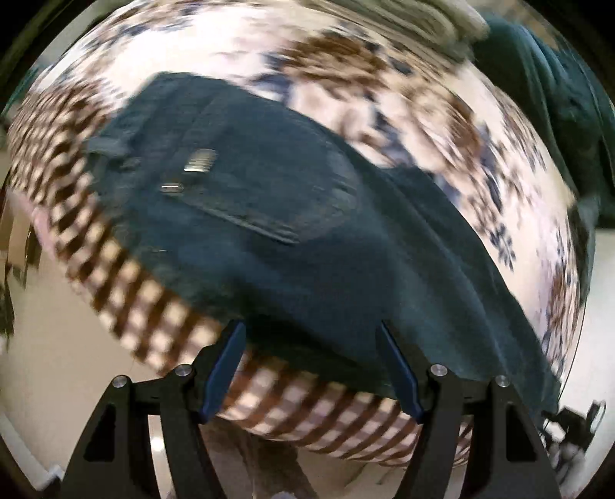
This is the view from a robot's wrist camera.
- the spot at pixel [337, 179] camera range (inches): 6.2
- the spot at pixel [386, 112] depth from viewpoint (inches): 8.5
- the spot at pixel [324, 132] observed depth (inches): 6.6
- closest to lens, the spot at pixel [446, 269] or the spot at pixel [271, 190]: spot at pixel [271, 190]
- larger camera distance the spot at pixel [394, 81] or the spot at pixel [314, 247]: spot at pixel [394, 81]
